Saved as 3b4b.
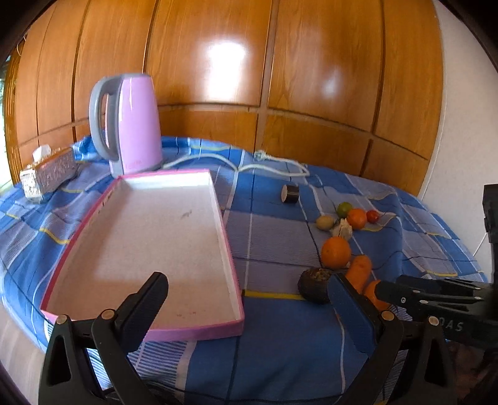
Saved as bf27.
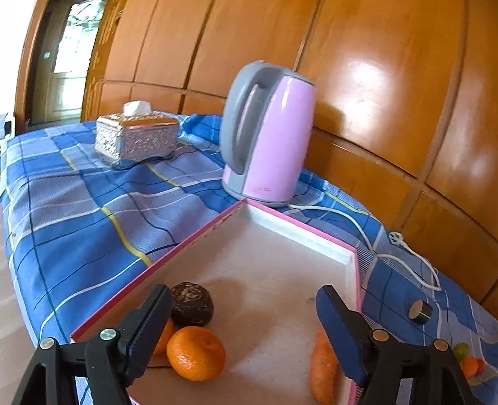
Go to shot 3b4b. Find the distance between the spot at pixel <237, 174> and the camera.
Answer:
approximately 39.7 centimeters
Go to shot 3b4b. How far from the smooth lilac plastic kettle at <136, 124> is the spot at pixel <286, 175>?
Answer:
approximately 35.9 centimeters
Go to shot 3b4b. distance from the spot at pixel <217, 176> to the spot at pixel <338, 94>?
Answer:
approximately 46.1 centimeters
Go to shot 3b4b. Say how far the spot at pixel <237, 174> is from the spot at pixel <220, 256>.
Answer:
approximately 23.0 centimeters
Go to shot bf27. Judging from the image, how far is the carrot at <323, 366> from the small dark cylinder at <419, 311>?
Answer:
approximately 21.6 centimeters
